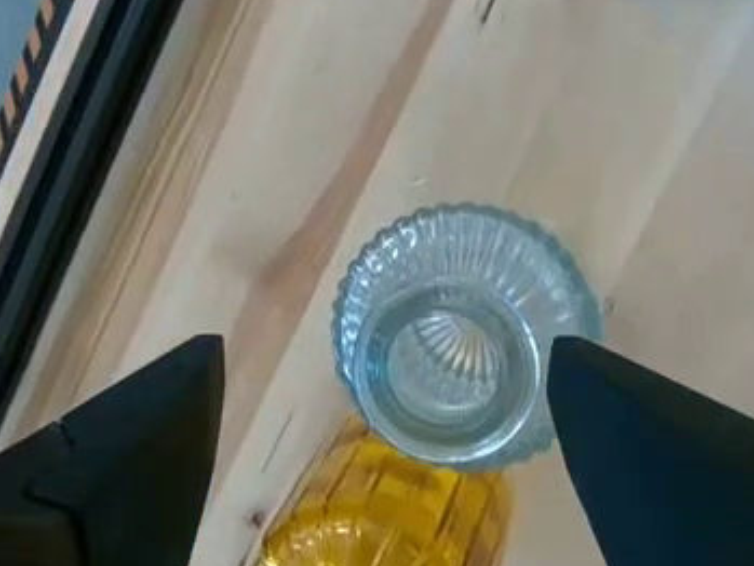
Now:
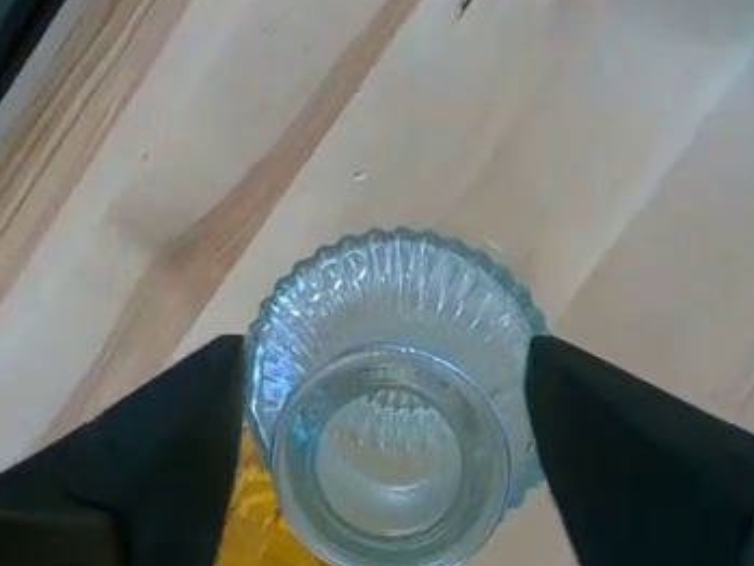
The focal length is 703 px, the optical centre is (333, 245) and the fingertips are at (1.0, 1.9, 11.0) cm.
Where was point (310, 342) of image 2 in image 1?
[378, 298]
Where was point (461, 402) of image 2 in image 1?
[503, 328]
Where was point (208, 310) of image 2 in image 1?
[304, 320]
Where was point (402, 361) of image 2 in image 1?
[452, 288]
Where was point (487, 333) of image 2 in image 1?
[529, 285]
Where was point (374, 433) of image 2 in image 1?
[433, 346]
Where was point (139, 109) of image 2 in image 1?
[222, 157]
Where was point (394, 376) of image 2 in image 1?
[446, 300]
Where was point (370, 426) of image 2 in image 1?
[429, 341]
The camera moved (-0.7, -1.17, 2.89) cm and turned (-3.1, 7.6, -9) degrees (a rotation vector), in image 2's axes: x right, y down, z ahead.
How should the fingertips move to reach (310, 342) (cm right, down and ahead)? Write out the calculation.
Match in image 1: (378, 298)
Lens distortion: small
With the camera's turn undone = (378, 298) rotated by (3.1, -7.6, 9) degrees = (279, 259)
Disparity in y = 259 − 342 = -83 px
Pixels from centre = 259 − 245 = 14 px
Depth = (focal length × move down − pixels from centre × move ahead) ÷ disparity = (703 × (-1.17) − 14 × 2.89) ÷ (-83) = (-822.51 − 40.46) ÷ (-83) = -862.97 ÷ (-83) = 10.4 cm
Right of the camera = (x − centre x) × depth ÷ focal length = (310 − 333) × 10.4 ÷ 703 = -0.3 cm
Down from the camera = (y − centre y) × depth ÷ focal length = (342 − 245) × 10.4 ÷ 703 = 1.4 cm
From the fingertips = (right, down, depth) − fingertips = (-0.3, 1.4, 10.4) − (1.0, 1.9, 11.0) = (-1.3, -0.5, -0.6) cm
Between the fingers? yes
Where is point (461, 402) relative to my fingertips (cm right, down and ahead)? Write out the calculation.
Match in image 1: (503, 328)
Lens distortion: small
With the camera's turn undone = (503, 328) rotated by (3.1, -7.6, 9) degrees = (395, 306)
Disparity in y = 306 − 402 = -96 px
Pixels from centre = 306 − 245 = 61 px
Depth = (focal length × move down − pixels from centre × move ahead) ÷ disparity = (703 × (-1.17) − 61 × 2.89) ÷ (-96) = (-822.51 − 176.29) ÷ (-96) = -998.8 ÷ (-96) = 10.4 cm
Right of the camera = (x − centre x) × depth ÷ focal length = (461 − 333) × 10.4 ÷ 703 = 1.9 cm
Down from the camera = (y − centre y) × depth ÷ focal length = (402 − 245) × 10.4 ÷ 703 = 2.3 cm
From the fingertips = (right, down, depth) − fingertips = (1.9, 2.3, 10.4) − (1.0, 1.9, 11.0) = (0.9, 0.4, -0.6) cm
Between the fingers? yes
